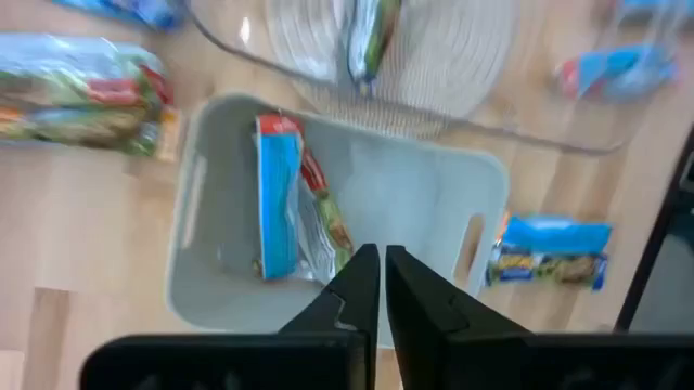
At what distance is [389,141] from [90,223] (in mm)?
231

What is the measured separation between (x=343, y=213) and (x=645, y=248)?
33.2 cm

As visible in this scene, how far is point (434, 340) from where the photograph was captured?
0.061 metres

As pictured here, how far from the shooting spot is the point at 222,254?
26.6cm

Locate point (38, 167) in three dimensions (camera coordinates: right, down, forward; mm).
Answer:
(-214, -21, 239)

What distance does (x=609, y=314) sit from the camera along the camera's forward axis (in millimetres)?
375

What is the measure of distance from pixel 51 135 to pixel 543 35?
0.373 metres

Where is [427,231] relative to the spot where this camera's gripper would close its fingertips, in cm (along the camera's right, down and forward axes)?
(5.6, 0.9, 19.2)

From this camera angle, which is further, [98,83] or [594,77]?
[594,77]

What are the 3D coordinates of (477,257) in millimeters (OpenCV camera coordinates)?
(88, 41, 242)

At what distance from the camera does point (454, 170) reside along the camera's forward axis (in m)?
0.272

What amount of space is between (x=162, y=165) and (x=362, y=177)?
0.150m

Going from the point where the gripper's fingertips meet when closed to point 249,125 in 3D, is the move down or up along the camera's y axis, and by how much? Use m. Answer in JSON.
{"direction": "up", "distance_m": 0.070}

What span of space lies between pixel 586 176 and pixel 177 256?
0.356m

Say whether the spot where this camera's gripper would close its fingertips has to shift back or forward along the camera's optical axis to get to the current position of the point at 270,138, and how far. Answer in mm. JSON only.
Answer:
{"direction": "forward", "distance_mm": 98}

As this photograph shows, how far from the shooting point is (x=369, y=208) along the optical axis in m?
0.290

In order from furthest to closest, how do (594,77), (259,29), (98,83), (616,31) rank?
(616,31), (594,77), (259,29), (98,83)

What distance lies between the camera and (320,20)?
0.827 feet

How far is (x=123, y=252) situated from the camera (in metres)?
0.261

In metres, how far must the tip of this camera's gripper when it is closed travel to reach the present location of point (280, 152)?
0.126

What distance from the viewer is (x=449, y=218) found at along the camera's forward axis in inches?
11.02

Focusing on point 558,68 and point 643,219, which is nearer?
point 558,68

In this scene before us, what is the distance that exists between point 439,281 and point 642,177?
386mm

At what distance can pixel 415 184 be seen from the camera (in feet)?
0.966

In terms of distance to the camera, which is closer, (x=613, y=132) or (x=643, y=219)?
(x=613, y=132)

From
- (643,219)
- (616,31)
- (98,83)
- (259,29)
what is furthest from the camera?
(643,219)

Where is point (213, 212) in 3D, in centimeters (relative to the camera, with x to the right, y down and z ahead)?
(-9.8, 1.0, 25.0)
